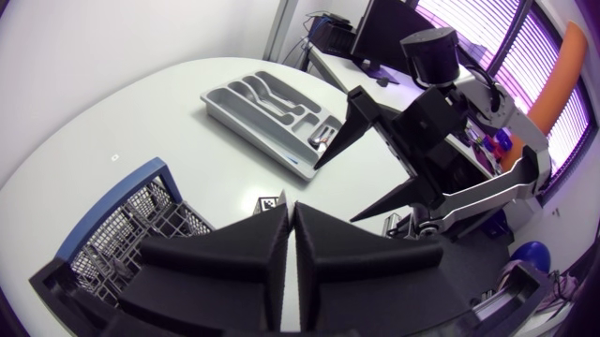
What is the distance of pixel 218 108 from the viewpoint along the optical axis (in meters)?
0.50

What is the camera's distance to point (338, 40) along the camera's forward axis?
3.922ft

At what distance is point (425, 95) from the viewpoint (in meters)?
0.15

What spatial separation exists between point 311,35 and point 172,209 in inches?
54.12

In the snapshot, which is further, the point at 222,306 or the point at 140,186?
the point at 140,186

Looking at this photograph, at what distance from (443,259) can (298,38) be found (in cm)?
212.8

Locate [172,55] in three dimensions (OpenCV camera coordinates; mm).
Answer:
(-461, -379, 675)

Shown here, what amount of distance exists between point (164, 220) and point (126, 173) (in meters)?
0.24

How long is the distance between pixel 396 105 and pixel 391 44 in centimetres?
40.5

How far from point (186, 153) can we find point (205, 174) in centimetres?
7.7

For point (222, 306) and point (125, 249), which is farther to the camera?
point (125, 249)

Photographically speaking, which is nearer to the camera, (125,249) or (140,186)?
(140,186)

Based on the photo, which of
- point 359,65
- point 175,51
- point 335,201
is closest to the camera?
point 335,201

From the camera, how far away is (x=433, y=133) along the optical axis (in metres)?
0.16

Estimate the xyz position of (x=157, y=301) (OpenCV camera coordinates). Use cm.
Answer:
(-2.6, 2.9, 2.8)

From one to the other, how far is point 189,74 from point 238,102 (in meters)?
0.28

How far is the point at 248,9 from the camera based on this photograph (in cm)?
87.3

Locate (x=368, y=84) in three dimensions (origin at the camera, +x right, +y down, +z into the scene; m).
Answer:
(0.442, -0.388, 1.111)

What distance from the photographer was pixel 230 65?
78.7 cm

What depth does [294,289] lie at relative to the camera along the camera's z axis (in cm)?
32.2

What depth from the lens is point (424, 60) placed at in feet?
0.58

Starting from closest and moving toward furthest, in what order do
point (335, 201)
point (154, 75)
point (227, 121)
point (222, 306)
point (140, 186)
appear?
point (222, 306)
point (140, 186)
point (335, 201)
point (227, 121)
point (154, 75)

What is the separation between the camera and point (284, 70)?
2.897 feet
